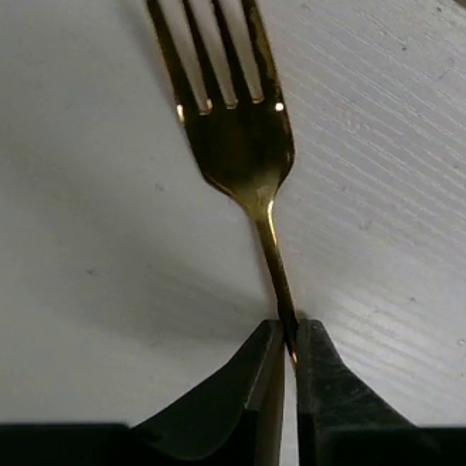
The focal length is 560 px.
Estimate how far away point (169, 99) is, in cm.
12.4
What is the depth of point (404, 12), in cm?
12.2
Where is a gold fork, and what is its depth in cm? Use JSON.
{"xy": [241, 139], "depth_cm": 12.9}
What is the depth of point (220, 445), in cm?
6.3
